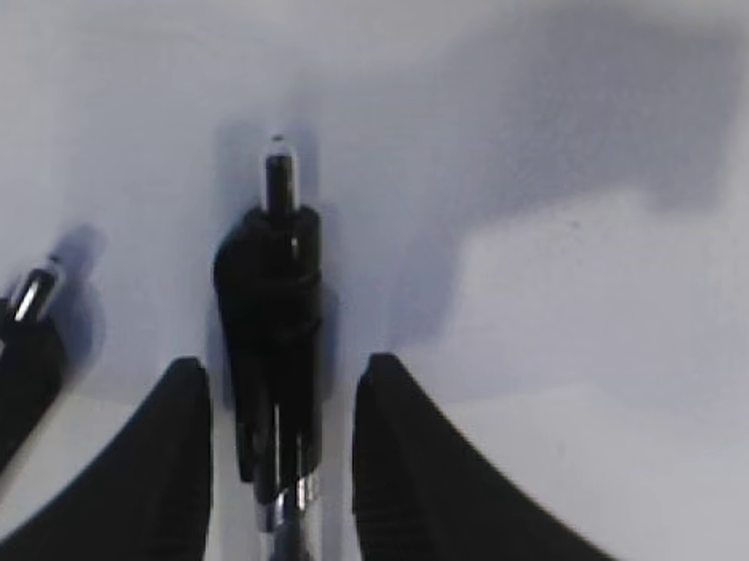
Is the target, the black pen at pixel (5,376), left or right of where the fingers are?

left

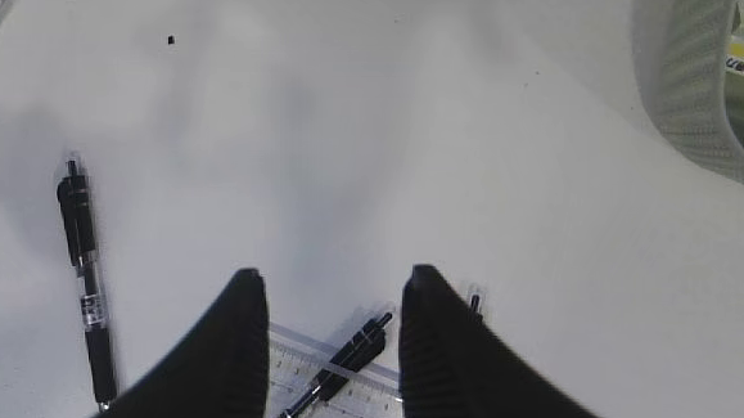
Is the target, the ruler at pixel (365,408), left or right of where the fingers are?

right

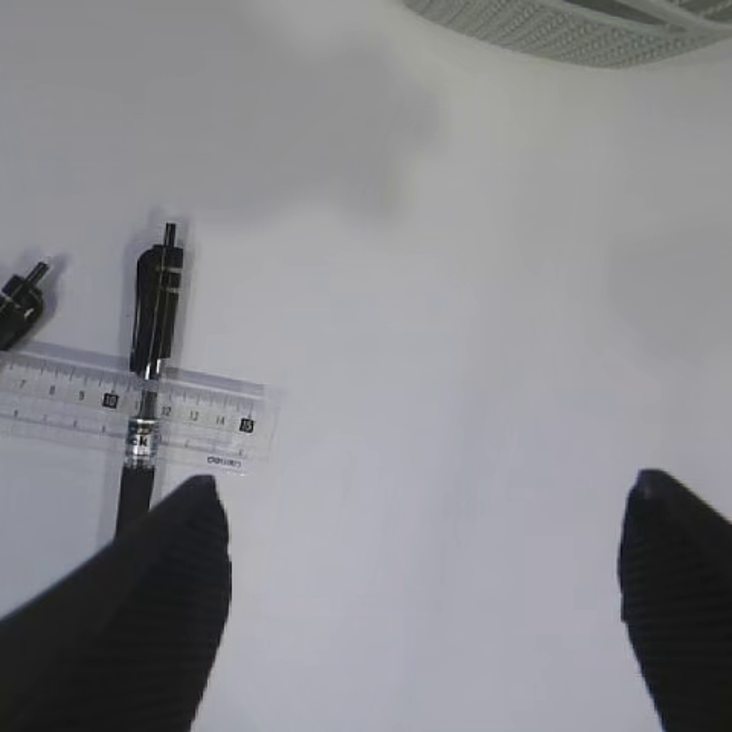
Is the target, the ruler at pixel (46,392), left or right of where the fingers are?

left

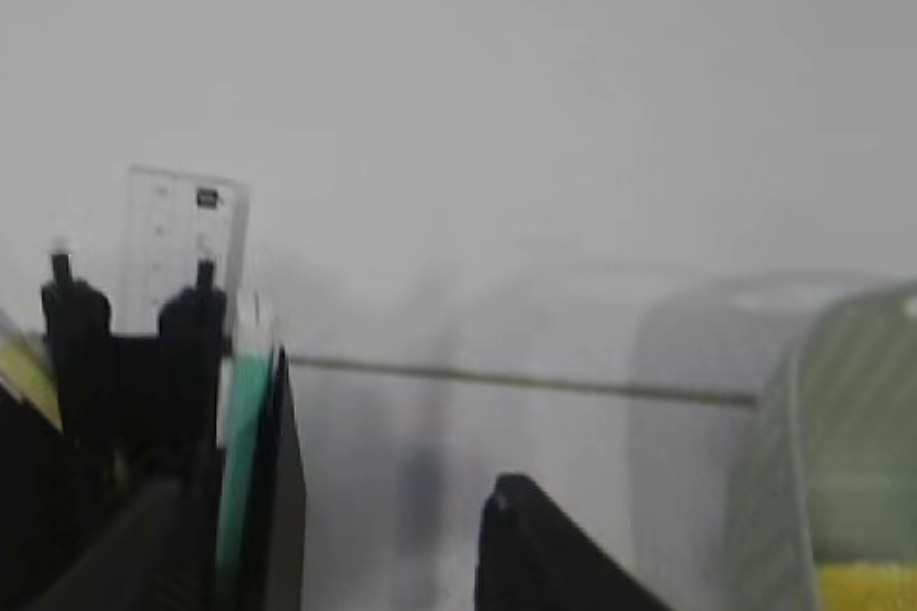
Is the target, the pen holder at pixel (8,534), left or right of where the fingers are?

left

